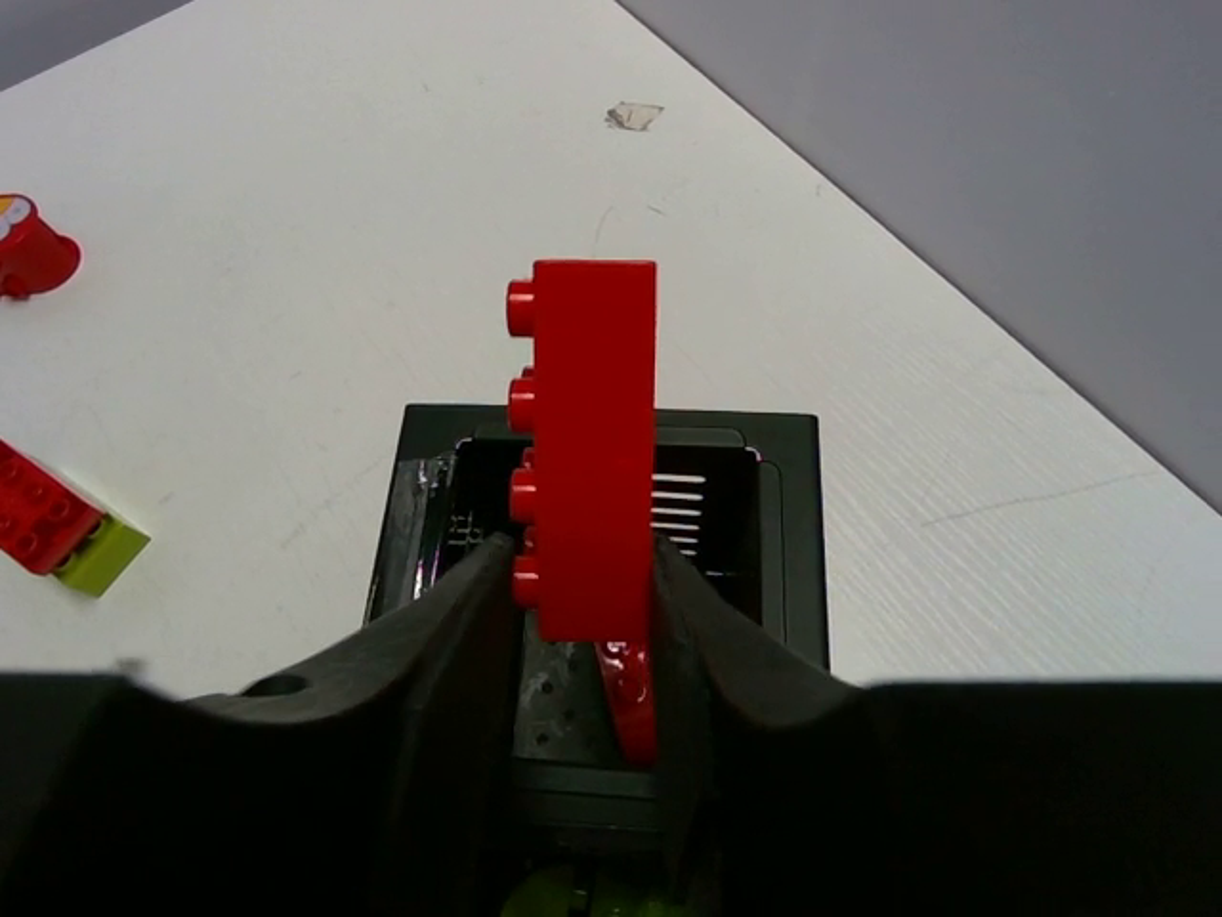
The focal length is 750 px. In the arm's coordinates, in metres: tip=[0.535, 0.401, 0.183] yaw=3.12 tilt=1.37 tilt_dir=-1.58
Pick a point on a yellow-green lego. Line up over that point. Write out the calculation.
Yellow-green lego: at (96, 564)
Where the gripper would land: (580, 552)
Gap right in the image ≈ -0.213 m
Gap up in the image ≈ 0.049 m
Image right, in the arm's axes = (cos(yaw), sin(yaw)) = (cos(3.12), sin(3.12)) = (-1.000, 0.022)
Image up, in the arm's axes = (-sin(yaw), cos(yaw)) = (-0.022, -1.000)
Move = gap right · image right + gap up · image up = -0.213 · (-1.000, 0.022) + 0.049 · (-0.022, -1.000) = (0.212, -0.054) m
New position = tip + move = (0.535, 0.401) + (0.212, -0.054) = (0.747, 0.347) m
Distance to move = √(0.212² + (-0.054)²) = 0.219 m
Lined up before the move (within 0.02 m)? 0.219 ≥ 0.02, so no
